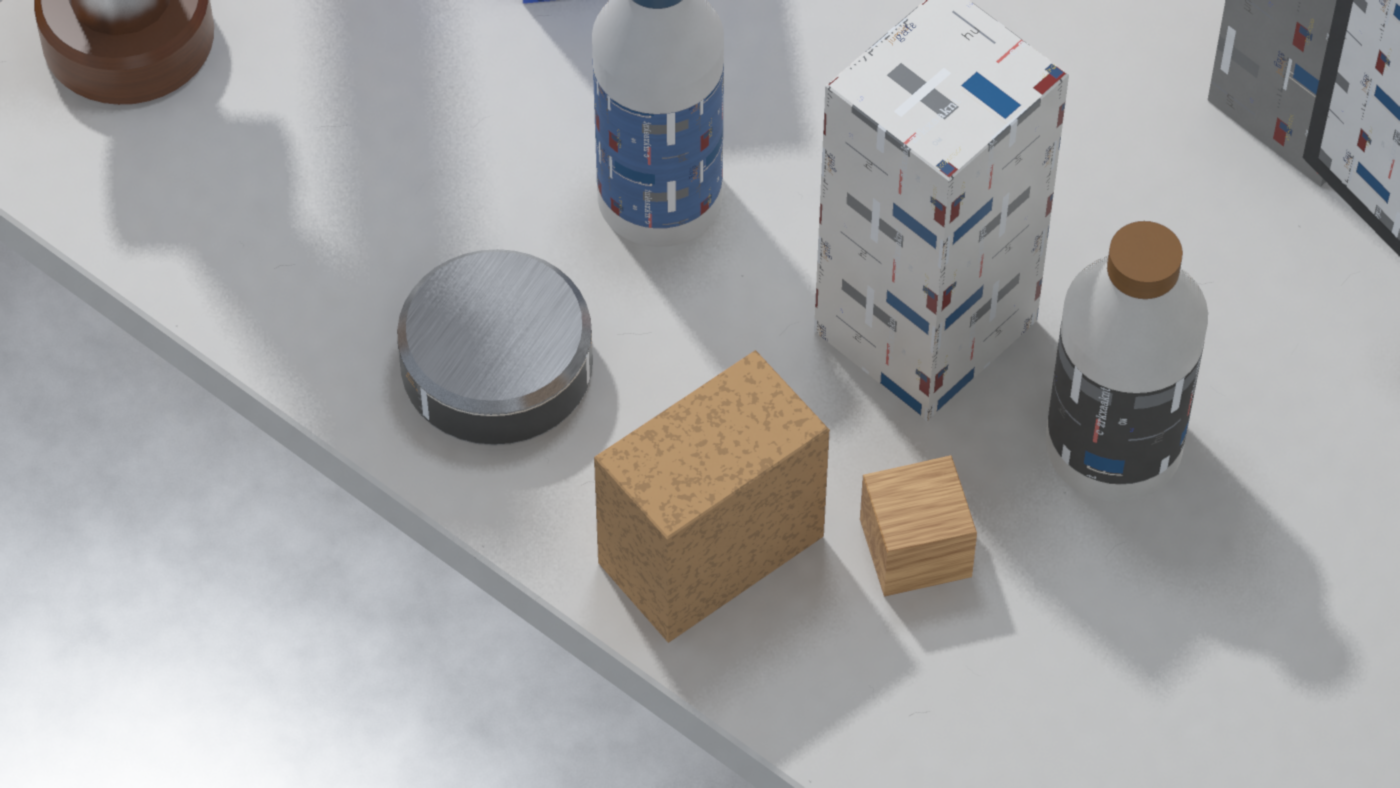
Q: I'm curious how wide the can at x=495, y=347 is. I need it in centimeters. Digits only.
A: 8
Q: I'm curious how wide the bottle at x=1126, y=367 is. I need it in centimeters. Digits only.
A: 6
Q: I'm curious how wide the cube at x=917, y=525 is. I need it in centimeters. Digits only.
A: 5
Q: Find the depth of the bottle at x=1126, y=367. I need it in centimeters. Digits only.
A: 174
